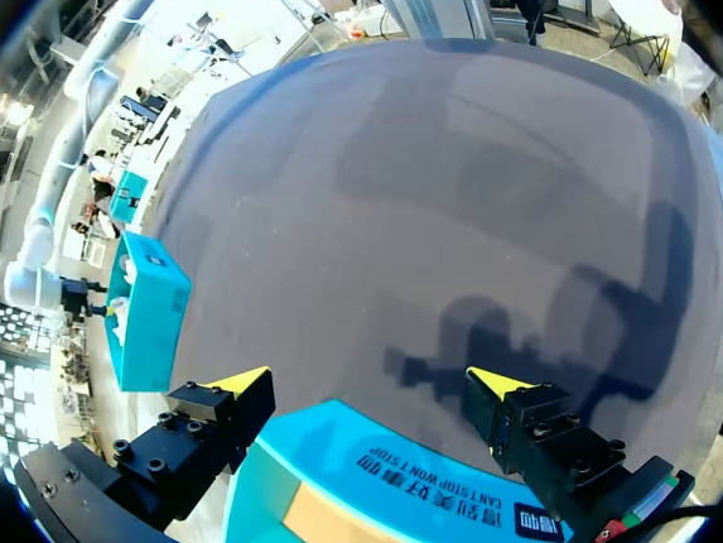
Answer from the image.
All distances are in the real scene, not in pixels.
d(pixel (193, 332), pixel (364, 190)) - 0.436 metres.
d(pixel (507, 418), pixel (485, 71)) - 0.463 metres.
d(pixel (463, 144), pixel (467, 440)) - 0.347 metres.
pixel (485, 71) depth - 0.304 metres.
